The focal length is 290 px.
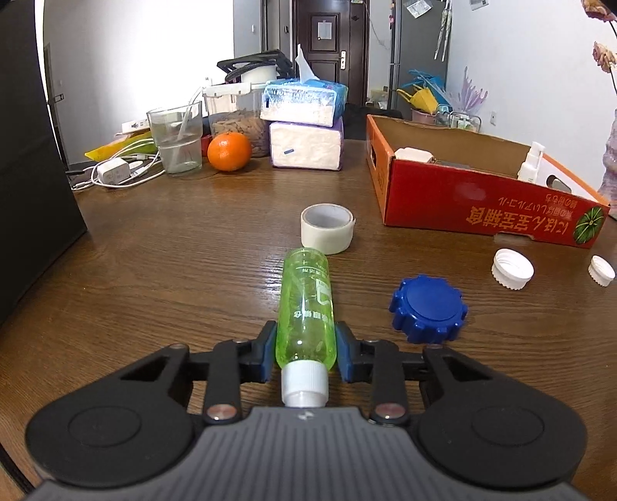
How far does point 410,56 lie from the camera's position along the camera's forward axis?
219.7 centimetres

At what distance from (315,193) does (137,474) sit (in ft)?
1.069

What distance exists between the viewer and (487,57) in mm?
1345

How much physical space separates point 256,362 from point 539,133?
1558 mm

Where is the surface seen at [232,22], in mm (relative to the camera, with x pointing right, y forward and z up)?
(-661, 1853, 2071)

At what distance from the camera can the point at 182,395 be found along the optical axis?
0.076 meters

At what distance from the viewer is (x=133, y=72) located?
2.163 metres

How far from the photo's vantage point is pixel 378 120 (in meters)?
0.412

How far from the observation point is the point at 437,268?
0.749 feet

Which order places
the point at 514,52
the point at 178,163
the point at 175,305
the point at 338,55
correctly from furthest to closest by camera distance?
the point at 338,55 > the point at 514,52 > the point at 178,163 > the point at 175,305

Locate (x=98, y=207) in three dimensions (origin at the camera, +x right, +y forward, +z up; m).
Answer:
(-0.300, 0.332, 0.071)

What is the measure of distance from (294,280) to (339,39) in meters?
4.729

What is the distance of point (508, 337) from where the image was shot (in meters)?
0.167

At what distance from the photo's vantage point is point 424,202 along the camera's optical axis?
25.5 centimetres

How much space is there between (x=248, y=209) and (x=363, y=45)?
456.9 cm

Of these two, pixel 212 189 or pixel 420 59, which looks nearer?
pixel 212 189

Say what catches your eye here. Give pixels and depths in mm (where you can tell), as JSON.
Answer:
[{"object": "glass", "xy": [177, 140]}, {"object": "green bottle", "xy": [307, 304], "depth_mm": 143}, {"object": "blue lid", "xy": [428, 308], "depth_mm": 171}, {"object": "tape roll", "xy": [327, 227]}, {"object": "red cardboard box", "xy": [482, 207], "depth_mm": 247}, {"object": "black panel", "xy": [27, 154]}]

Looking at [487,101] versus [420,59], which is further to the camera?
[420,59]
